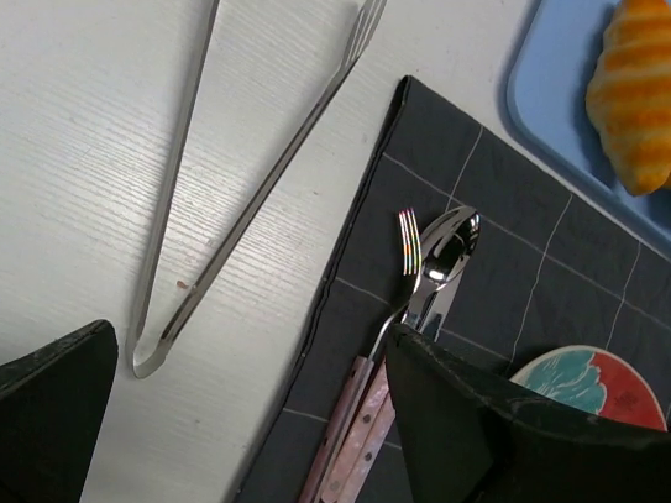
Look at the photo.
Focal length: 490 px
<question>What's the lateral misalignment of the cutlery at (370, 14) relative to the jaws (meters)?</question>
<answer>Right: 0.071 metres.</answer>
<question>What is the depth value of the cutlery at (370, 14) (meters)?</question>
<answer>0.315 metres.</answer>
